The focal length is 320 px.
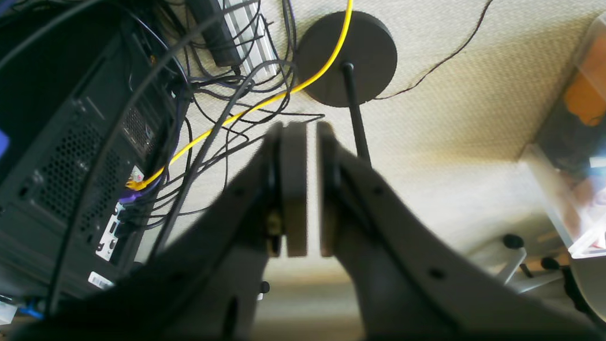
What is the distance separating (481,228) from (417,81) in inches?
35.02

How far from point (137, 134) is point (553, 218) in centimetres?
102.7

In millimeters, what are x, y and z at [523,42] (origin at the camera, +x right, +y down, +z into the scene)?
(477, -277, 663)

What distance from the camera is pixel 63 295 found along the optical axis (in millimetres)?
382

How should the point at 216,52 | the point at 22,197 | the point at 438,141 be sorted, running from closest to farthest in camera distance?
1. the point at 22,197
2. the point at 216,52
3. the point at 438,141

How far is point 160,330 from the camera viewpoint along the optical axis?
49mm

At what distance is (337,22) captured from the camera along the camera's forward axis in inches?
24.24

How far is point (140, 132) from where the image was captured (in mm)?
543

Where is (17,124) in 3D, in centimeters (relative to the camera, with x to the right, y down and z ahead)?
(-33.8, -5.5, 37.6)

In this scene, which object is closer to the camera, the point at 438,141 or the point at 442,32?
the point at 442,32

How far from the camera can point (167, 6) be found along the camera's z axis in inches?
23.26

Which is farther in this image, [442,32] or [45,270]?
[442,32]

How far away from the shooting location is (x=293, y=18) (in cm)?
62.2

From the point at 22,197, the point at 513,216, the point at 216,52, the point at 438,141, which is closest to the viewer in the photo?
the point at 22,197

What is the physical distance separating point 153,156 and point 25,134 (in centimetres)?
22.7

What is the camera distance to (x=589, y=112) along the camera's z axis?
26.96 inches

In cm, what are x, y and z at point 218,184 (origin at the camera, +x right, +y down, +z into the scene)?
(-27.9, 4.4, 105.3)

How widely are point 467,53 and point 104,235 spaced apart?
0.771 m

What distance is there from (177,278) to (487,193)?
126.2cm

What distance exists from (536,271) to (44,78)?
6.743ft

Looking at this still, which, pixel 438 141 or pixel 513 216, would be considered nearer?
pixel 438 141

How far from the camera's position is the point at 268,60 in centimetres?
65.6

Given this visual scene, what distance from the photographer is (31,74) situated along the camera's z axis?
440mm
